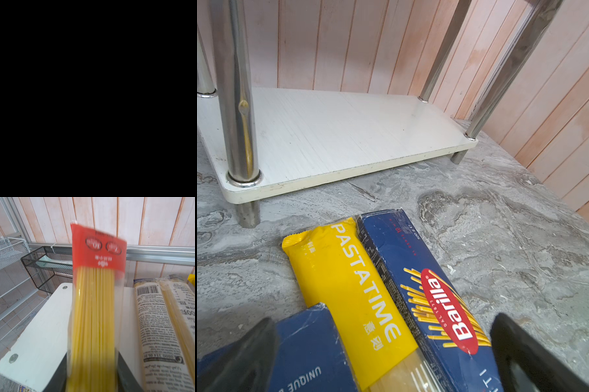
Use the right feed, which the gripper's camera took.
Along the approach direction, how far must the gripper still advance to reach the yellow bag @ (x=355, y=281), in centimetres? ~10.1 centimetres
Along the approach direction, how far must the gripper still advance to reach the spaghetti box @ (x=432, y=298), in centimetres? ~9.8 centimetres
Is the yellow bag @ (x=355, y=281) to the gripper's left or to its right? Left
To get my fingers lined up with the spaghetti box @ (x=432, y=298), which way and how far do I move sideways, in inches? 2.0 inches right
